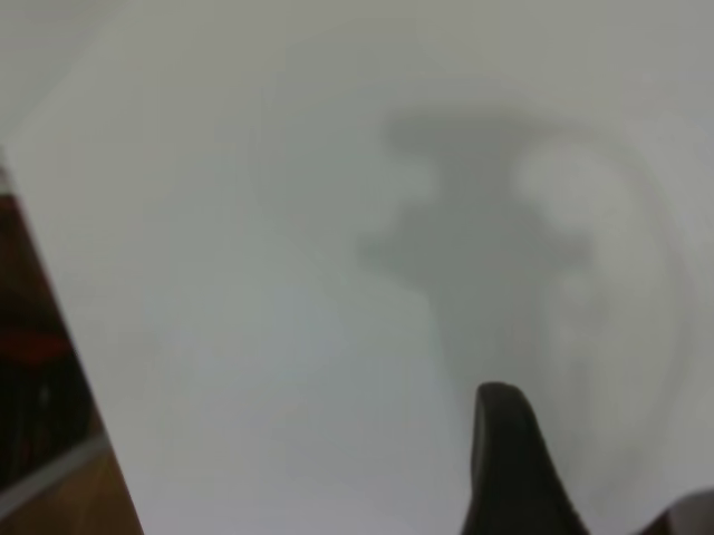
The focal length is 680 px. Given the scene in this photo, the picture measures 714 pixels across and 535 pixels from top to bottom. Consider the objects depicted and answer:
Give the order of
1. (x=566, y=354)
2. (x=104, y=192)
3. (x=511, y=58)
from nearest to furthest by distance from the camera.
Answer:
(x=511, y=58) → (x=566, y=354) → (x=104, y=192)

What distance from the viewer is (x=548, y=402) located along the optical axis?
20.02 inches

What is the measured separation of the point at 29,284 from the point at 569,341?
175.7cm

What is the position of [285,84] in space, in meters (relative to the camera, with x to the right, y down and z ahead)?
(-0.058, -0.141, 0.503)

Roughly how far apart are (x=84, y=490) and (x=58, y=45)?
1.66m

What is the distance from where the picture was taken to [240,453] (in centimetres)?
57.4

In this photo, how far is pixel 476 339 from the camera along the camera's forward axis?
51.1 centimetres

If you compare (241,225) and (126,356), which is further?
(126,356)

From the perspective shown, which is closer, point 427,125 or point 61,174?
point 427,125

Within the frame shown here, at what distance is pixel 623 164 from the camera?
1.526ft

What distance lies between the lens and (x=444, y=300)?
0.51 metres

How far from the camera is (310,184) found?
0.52 metres

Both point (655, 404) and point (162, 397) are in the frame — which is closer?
point (655, 404)

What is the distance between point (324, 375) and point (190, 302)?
12.4 centimetres

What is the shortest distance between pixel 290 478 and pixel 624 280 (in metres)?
0.31

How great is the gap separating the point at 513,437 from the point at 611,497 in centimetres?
45.9

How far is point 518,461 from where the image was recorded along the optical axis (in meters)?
0.10

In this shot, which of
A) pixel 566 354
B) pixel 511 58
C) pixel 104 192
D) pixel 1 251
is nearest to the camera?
pixel 511 58

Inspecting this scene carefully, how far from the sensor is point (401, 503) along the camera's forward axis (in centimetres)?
55.0

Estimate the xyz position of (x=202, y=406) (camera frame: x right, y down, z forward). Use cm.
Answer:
(-13.5, 10.9, 57.3)

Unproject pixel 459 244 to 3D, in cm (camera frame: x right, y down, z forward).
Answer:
(6.9, -2.3, 50.0)

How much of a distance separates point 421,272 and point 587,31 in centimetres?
19.8

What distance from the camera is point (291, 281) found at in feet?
1.75
